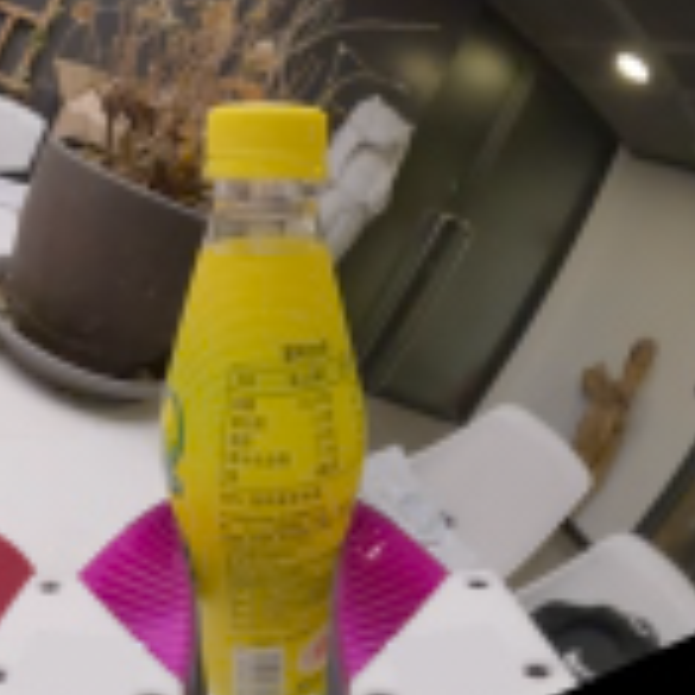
[INFO] farther from lens, the bottle near column 270, row 412 or the spot at pixel column 383, row 121: spot at pixel column 383, row 121
[INFO] estimated depth of the spot at pixel column 32, row 329 (meters): 0.440
[INFO] the spot at pixel column 234, row 198 camera depth (meters): 0.101
[INFO] the dark pot near column 109, row 252 observed depth (meters): 0.413
